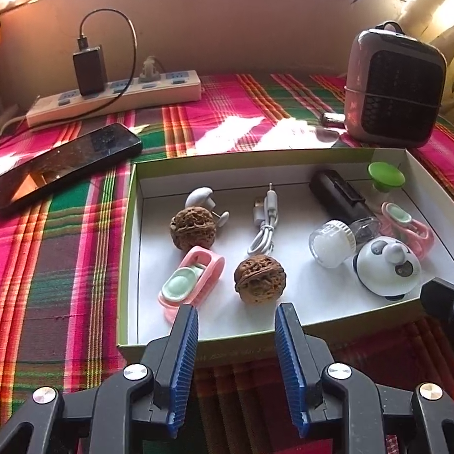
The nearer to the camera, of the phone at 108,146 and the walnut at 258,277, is the walnut.
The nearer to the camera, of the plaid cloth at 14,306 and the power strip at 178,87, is the plaid cloth.
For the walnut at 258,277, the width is 30 mm.
